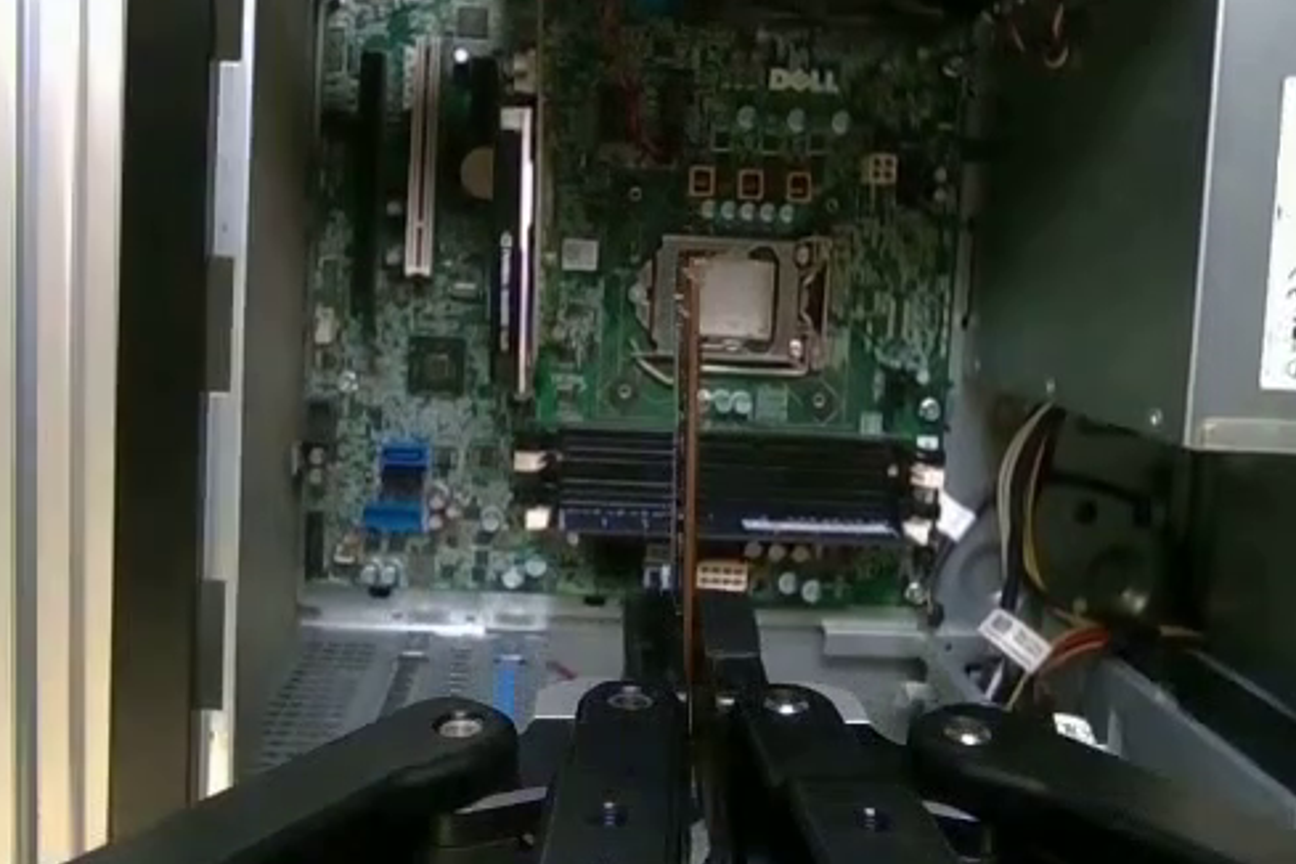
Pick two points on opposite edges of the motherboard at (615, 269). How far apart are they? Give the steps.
Actual size ≈ 24.5 cm
Endpoints: (311, 259), (954, 282)
Apparent size = √((954 − 311)² + (282 − 259)²) = 643 px
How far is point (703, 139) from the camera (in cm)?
39.6
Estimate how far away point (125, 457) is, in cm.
24.1
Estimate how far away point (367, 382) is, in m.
0.397
